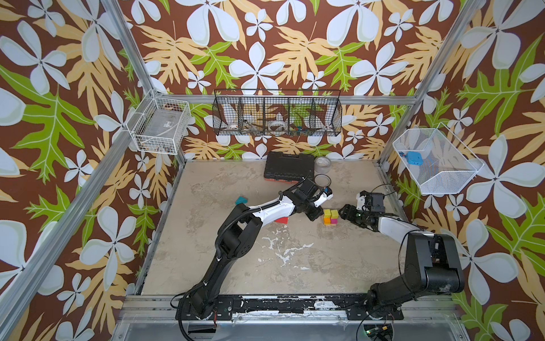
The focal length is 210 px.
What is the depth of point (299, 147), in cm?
119.4
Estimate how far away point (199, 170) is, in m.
1.19
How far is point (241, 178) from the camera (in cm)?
115.1
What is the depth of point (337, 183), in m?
1.13
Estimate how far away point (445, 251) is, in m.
0.47
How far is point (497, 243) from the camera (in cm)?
60.5
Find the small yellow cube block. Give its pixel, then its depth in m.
(334, 215), 0.928 m
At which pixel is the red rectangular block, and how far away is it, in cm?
(284, 220), 98.6 cm
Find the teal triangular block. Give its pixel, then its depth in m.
(240, 199), 1.036 m
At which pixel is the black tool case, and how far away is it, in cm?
(280, 166), 114.9 cm
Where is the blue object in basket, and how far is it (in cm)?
(412, 157), 87.3 cm
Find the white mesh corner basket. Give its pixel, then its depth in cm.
(439, 163), 82.9 cm
